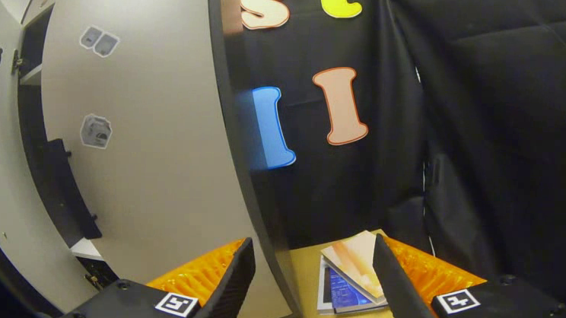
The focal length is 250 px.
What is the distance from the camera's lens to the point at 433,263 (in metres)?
0.095

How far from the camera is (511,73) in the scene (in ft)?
1.136

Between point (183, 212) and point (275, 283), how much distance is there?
20.1cm

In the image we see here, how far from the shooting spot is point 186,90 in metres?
0.268

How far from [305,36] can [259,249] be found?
29.65 inches

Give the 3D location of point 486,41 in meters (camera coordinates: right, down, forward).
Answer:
(0.514, -0.334, 0.381)

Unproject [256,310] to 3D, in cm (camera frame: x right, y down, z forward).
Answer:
(-6.0, 32.3, 37.0)

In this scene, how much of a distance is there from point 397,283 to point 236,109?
263 millimetres

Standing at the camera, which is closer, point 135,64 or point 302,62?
point 135,64

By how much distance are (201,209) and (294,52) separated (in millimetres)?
661

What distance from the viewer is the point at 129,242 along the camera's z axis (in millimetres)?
294

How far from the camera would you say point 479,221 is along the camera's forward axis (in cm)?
60.8

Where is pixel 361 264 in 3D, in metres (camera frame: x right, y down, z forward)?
(0.186, 0.304, 0.531)

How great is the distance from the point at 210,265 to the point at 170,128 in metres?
0.215

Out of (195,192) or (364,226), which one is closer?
(195,192)

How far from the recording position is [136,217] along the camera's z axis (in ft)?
0.944

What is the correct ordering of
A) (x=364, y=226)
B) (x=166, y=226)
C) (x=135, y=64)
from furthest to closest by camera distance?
(x=364, y=226), (x=166, y=226), (x=135, y=64)

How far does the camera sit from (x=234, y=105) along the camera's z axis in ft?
0.940

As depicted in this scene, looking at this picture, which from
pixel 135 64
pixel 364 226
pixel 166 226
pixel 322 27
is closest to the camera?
pixel 135 64

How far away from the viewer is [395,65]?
80.1 centimetres

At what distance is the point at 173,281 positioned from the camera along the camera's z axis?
0.095m

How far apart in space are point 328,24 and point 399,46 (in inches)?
11.82

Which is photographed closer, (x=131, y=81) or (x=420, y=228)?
(x=131, y=81)
